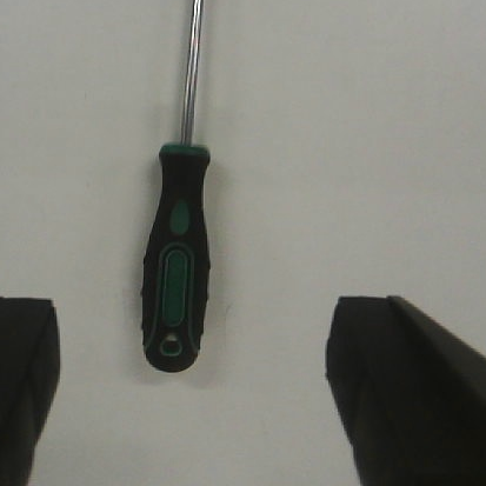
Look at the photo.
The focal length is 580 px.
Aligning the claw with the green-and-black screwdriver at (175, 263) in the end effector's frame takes 8 mm left and 59 mm down.
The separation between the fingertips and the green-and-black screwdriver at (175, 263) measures 148 mm.
